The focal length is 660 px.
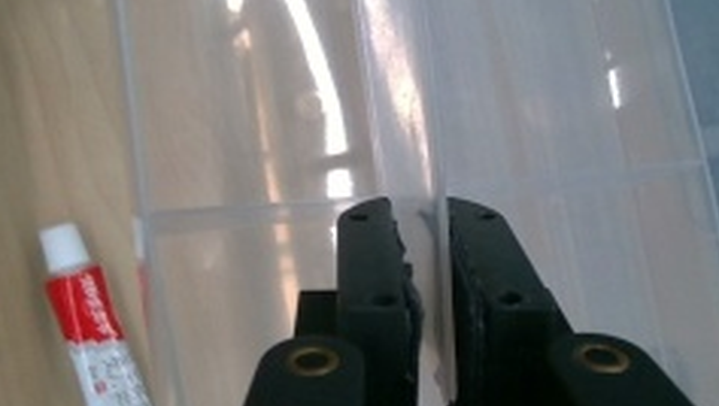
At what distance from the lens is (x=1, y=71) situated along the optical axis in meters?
0.260

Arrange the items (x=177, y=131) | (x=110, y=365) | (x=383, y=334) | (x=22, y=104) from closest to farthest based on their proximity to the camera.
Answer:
(x=383, y=334) → (x=110, y=365) → (x=22, y=104) → (x=177, y=131)

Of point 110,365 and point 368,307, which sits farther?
point 110,365

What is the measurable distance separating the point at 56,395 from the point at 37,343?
2.0cm

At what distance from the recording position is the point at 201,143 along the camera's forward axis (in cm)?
28.6

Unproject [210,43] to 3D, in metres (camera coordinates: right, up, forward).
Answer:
(-0.066, 0.071, 0.295)

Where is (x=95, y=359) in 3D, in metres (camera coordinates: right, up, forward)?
(-0.094, -0.056, 0.235)

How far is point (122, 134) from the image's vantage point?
10.81 inches

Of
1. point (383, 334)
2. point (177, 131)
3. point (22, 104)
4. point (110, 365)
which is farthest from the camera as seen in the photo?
point (177, 131)

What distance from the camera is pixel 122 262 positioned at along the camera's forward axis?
26.5cm

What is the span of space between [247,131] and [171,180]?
0.040 m

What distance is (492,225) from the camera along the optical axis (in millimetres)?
98

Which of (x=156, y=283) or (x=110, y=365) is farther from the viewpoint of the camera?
(x=156, y=283)

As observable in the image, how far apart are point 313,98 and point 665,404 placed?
258 millimetres

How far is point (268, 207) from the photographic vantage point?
0.954ft

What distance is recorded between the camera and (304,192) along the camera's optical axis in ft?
0.977

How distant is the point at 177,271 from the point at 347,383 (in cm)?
21.9

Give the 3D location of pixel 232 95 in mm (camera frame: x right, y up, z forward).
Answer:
(-57, 48, 294)

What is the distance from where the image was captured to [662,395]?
64mm

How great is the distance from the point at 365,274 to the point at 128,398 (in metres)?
0.183

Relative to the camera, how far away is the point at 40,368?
246 mm

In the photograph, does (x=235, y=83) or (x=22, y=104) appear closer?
(x=22, y=104)

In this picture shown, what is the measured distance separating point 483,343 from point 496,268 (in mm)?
11
